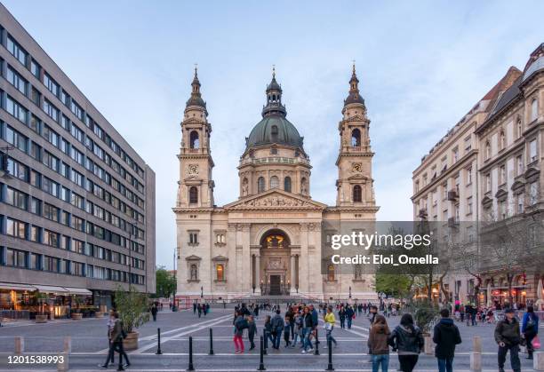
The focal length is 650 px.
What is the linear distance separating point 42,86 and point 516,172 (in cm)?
4058

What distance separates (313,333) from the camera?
23.4 meters

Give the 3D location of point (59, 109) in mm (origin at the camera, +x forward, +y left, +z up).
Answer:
(62594, 20479, 7354)

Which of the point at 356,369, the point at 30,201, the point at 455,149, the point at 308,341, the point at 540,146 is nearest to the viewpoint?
the point at 356,369

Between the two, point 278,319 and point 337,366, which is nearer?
point 337,366

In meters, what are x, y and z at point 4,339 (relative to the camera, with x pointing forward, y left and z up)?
(29.20, 12.03, -6.90)

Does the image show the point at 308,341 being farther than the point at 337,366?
Yes

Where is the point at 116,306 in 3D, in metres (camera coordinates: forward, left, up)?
(24.39, 5.85, -4.53)

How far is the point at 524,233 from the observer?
3978cm

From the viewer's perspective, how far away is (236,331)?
2267 cm

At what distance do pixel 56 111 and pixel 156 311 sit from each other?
23.8m

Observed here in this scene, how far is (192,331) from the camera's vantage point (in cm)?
3512

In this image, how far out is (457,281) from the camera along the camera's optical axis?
68312 mm

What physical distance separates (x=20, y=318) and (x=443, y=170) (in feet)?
147

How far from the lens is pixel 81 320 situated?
56469 mm

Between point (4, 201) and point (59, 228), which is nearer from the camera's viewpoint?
point (4, 201)

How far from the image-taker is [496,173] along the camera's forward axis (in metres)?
53.4

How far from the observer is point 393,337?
1313 cm

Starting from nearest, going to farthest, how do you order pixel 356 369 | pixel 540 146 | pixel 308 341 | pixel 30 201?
pixel 356 369 < pixel 308 341 < pixel 540 146 < pixel 30 201

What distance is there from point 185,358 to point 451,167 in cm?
5069

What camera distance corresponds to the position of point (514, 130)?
49.6 metres

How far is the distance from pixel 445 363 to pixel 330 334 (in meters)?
8.14

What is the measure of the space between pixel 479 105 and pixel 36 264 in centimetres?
4305
